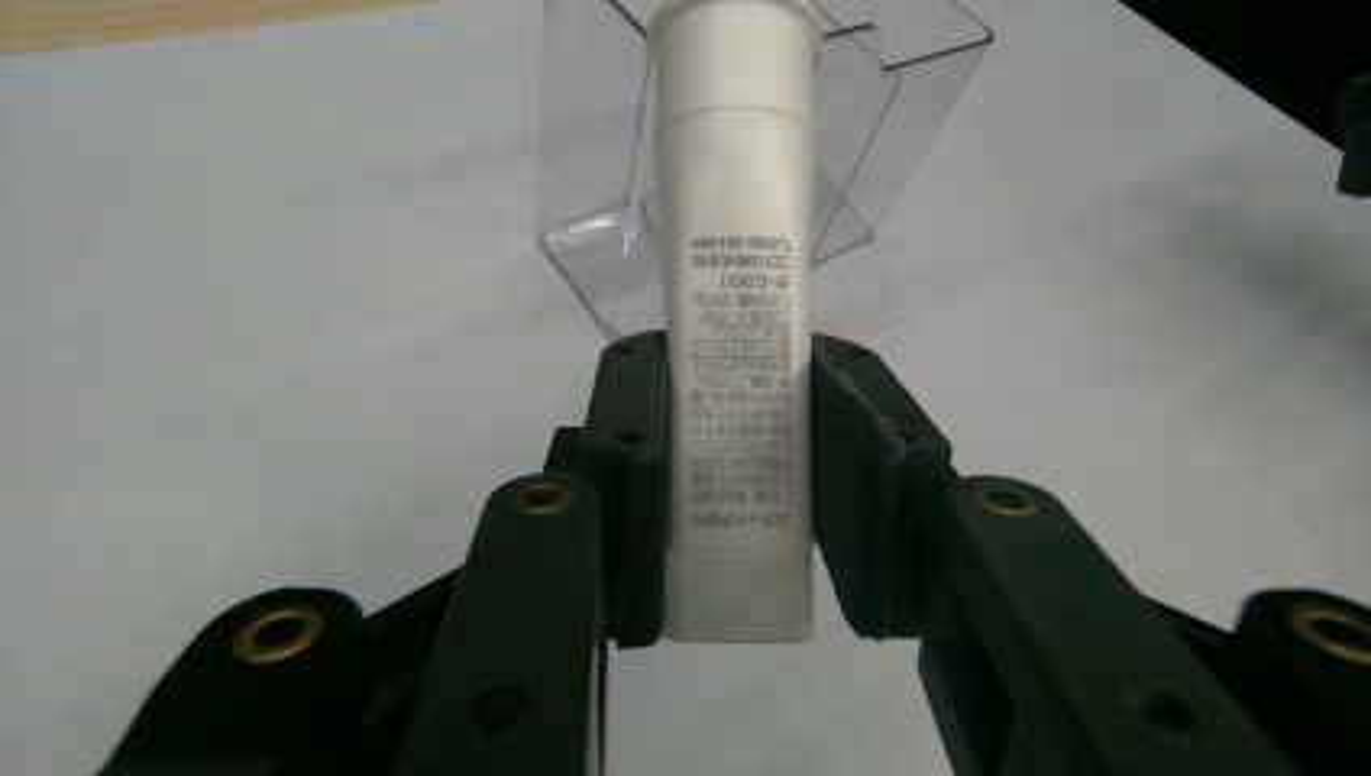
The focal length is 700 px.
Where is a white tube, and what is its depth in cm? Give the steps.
Pixel: (735, 46)
Endpoints: (670, 321), (806, 321)
Size in the image = 806 − 670 = 136 px
True size ≈ 1.8 cm
Distance from the camera = focal length × true size ÷ size in the image = 700 × 1.8 ÷ 136 = 9.3 cm
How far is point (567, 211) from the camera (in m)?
0.224
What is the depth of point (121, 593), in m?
0.162
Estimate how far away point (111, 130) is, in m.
0.238
